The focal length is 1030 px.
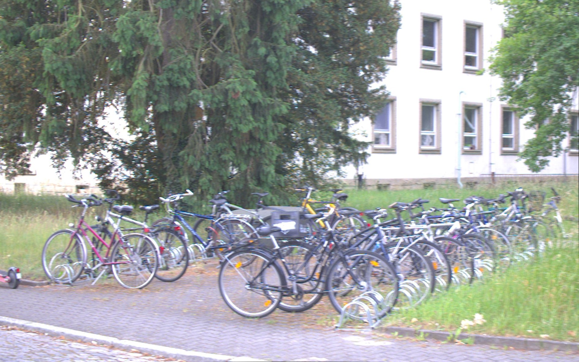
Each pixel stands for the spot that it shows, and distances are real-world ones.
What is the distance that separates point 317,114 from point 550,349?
50.6 feet

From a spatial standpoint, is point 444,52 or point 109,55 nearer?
point 109,55

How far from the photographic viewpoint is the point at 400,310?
9.65 metres

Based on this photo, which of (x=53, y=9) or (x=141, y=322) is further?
(x=53, y=9)

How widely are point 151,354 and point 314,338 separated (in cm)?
151

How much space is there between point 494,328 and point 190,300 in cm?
415

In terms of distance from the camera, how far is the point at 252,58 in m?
19.8

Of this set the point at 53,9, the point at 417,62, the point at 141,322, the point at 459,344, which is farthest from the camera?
the point at 417,62

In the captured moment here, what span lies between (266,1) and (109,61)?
3218 mm

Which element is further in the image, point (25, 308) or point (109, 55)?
point (109, 55)

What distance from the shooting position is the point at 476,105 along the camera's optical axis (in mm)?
44732

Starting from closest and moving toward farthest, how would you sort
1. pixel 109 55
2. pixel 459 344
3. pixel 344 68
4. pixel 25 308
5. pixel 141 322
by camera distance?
pixel 459 344, pixel 141 322, pixel 25 308, pixel 109 55, pixel 344 68

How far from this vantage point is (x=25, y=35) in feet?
62.7

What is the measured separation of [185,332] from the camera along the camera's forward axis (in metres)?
9.89

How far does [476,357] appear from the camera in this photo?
8.45 m

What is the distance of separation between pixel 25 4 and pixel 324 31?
23.0 feet

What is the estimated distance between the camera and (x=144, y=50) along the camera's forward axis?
18.0 m

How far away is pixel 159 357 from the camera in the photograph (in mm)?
8966

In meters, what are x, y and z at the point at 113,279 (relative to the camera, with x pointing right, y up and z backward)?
(-2.22, -1.29, -13.17)

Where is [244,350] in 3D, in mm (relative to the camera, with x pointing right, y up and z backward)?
(-381, -1501, -9042)

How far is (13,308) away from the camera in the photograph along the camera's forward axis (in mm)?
11701

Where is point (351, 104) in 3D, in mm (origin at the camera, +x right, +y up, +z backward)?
(1507, 1706, -24408)

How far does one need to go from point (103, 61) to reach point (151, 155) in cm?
540
